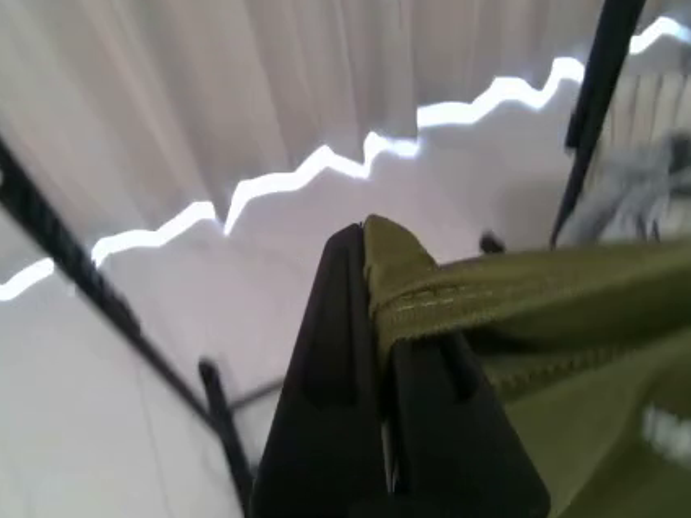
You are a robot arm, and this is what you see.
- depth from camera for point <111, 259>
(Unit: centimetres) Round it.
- 140 cm
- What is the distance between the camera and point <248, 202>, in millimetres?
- 1479 mm
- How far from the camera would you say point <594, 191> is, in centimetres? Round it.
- 76 cm
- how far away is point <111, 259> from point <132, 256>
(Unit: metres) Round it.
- 0.06 m
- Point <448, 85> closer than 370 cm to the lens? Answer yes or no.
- yes
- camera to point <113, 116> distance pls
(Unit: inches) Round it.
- 46 in
